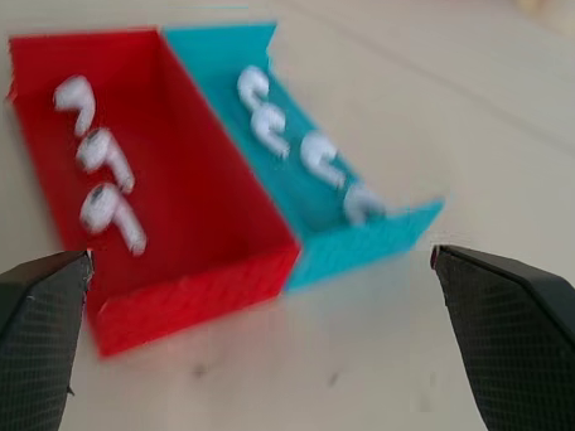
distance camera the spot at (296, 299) 8.3 inches
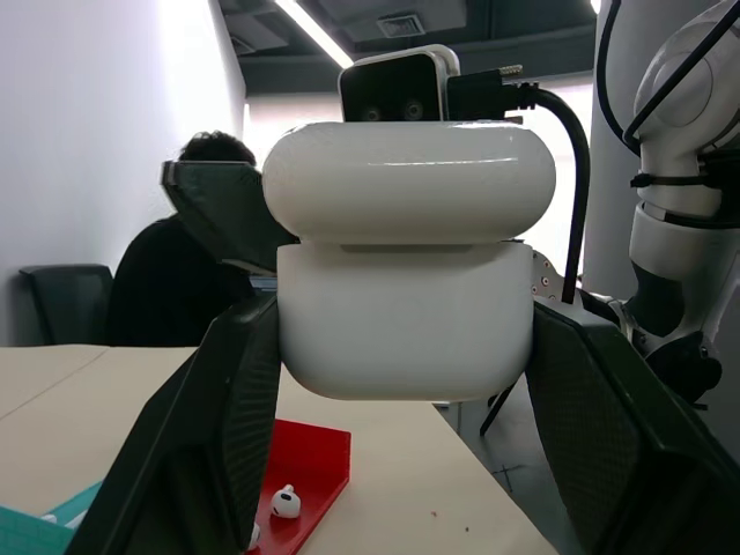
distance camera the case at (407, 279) 3.3 inches
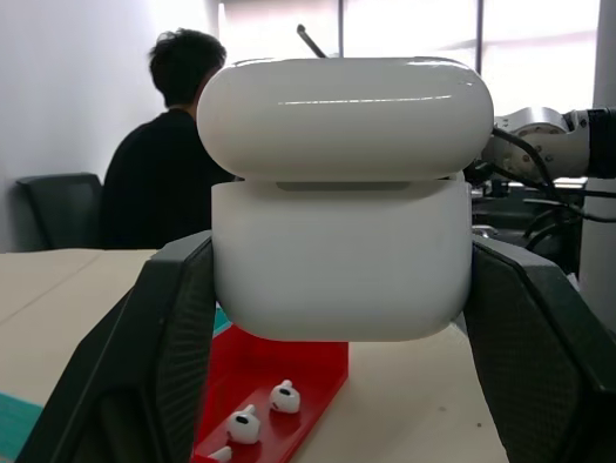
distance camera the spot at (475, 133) 3.1 inches
